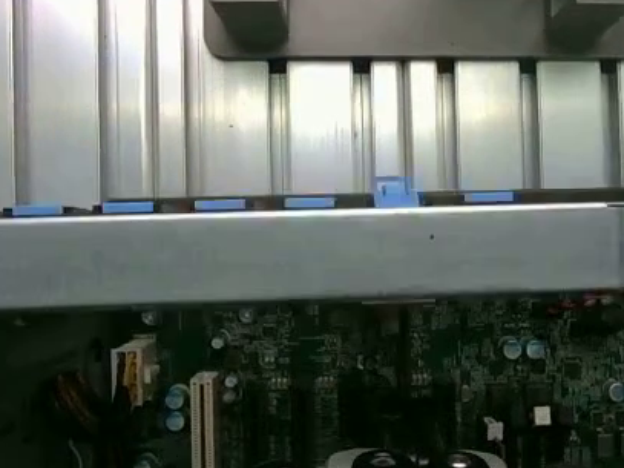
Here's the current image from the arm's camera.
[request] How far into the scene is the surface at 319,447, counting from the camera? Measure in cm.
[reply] 26.1 cm
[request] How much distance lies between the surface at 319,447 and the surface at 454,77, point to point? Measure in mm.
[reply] 180 mm
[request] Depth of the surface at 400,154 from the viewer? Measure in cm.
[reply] 28.3 cm
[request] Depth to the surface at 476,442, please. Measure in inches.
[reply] 10.1 in
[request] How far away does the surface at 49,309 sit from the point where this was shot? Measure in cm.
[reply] 12.1 cm
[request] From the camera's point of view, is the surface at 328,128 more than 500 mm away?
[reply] No
